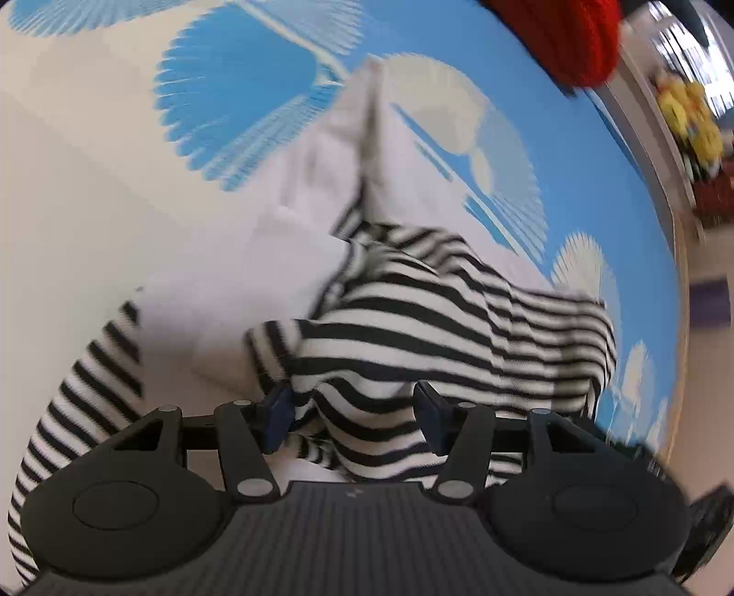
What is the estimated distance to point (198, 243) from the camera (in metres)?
0.19

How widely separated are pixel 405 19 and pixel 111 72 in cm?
33.0

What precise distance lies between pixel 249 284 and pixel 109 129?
154 mm

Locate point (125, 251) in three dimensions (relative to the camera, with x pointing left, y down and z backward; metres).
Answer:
(0.141, -0.034, -0.169)

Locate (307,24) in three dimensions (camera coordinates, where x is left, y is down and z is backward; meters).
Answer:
(0.050, -0.271, -0.240)

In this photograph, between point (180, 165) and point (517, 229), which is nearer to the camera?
point (180, 165)

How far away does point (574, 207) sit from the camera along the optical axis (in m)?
0.42

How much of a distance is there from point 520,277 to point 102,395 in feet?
1.21

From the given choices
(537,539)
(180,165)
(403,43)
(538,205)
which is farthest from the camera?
(538,205)

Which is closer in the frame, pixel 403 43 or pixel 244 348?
pixel 244 348

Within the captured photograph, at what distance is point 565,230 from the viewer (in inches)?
15.48

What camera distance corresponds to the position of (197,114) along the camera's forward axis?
7.63 inches

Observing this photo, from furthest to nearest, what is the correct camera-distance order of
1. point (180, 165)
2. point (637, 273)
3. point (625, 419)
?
point (637, 273)
point (625, 419)
point (180, 165)

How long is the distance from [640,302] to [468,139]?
555mm

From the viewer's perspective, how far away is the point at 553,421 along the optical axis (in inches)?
3.29

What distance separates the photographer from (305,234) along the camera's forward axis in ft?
0.69

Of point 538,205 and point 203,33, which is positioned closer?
point 203,33

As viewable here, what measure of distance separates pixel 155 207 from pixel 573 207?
1.671ft

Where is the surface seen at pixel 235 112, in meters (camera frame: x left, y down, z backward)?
(0.090, -0.142, -0.207)

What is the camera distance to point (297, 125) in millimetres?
228

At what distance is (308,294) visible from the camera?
0.21 metres

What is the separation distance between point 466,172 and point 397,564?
333 mm

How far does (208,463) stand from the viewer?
169 millimetres
